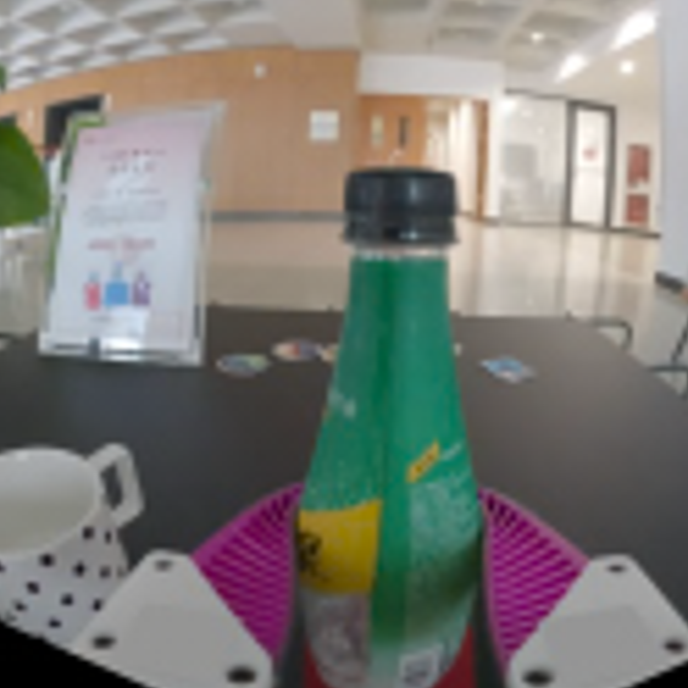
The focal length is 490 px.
Say the depth of pixel 668,135. Use m. Return JSON. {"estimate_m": 2.75}
Give me the range from the camera to pixel 341,130. Use m. Return JSON. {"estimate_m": 6.88}
Find which of pixel 557,468 and pixel 102,463 lies farther from the camera. Return JSON. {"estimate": "pixel 557,468"}
